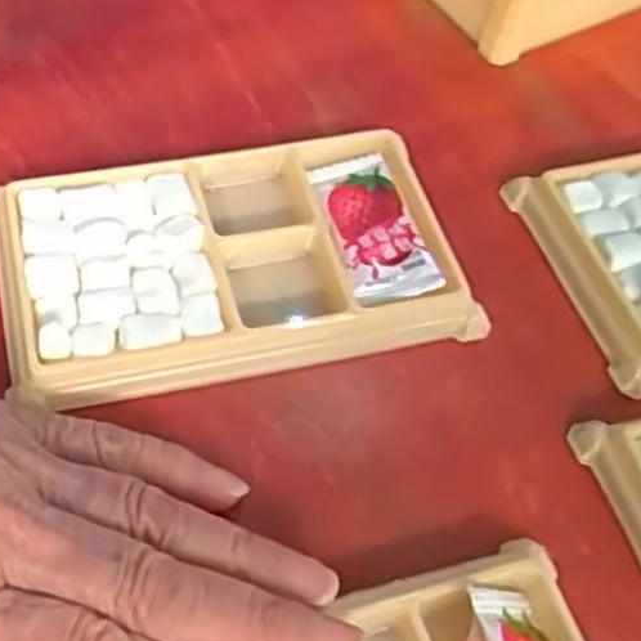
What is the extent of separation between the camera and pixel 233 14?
343 millimetres

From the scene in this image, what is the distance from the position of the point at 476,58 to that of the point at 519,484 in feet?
0.562

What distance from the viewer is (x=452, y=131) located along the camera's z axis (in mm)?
320

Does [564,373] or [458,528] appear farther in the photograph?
[564,373]

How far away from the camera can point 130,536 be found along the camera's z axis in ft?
0.640

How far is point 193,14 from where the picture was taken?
13.33 inches

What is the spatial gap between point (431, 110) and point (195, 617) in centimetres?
20.6

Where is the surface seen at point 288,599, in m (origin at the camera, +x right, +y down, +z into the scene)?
(-0.007, 0.061, 0.202)

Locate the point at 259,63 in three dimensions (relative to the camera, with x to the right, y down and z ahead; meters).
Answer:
(-0.023, -0.095, 0.329)

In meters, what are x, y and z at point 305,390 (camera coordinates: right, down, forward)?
(-0.005, 0.020, 0.255)

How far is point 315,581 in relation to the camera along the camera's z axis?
20.8cm

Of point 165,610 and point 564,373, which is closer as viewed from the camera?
point 165,610

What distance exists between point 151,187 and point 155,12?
3.98 inches

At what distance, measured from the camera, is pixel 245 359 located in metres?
0.251

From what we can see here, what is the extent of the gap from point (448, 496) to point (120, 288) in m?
0.106

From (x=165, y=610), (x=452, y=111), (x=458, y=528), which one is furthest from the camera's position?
(x=452, y=111)

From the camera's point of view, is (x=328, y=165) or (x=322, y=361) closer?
(x=322, y=361)

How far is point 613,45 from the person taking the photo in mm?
359

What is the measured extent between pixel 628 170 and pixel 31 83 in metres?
0.205

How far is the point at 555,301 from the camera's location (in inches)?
11.22

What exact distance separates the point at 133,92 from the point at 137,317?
106 mm

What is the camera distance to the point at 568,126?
0.331 meters

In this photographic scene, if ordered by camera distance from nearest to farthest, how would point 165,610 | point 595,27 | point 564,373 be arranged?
point 165,610 < point 564,373 < point 595,27
